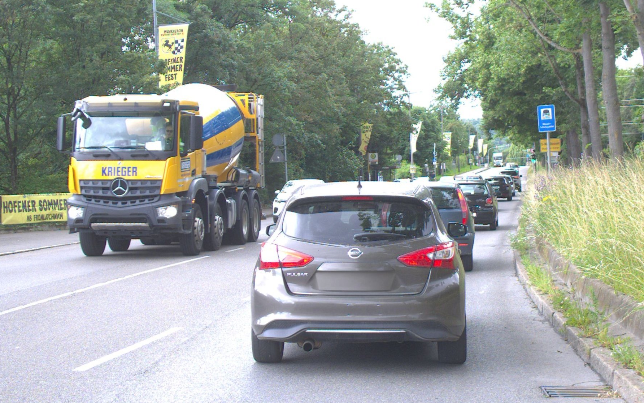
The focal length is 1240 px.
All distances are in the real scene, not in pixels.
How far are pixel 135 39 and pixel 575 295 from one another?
3390 cm

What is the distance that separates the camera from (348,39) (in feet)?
253

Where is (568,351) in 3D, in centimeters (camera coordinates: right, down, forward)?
(223, 135, 1122)

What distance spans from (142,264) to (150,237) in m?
3.59

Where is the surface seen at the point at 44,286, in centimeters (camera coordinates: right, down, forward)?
(-405, 123, 1803)

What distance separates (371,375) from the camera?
9854 millimetres

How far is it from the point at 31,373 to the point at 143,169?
1459 centimetres

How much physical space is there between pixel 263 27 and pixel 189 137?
158ft

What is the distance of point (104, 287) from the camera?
17.7m

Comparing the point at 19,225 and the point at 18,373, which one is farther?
the point at 19,225

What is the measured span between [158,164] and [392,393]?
15.8 metres

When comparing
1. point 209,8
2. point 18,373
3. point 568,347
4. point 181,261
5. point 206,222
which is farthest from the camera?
point 209,8

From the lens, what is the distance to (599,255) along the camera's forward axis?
13923mm

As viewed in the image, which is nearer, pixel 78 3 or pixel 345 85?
pixel 78 3

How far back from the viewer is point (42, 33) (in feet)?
146

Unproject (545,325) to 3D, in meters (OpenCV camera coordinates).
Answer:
(2.39, 1.31, 13.21)

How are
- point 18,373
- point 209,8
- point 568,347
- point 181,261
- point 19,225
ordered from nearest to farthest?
1. point 18,373
2. point 568,347
3. point 181,261
4. point 19,225
5. point 209,8

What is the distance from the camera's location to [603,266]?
1355 centimetres

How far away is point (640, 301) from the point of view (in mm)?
11124

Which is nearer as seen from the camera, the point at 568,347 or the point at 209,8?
the point at 568,347

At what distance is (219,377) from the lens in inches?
385

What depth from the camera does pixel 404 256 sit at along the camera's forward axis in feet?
31.1

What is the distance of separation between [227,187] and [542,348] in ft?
56.1
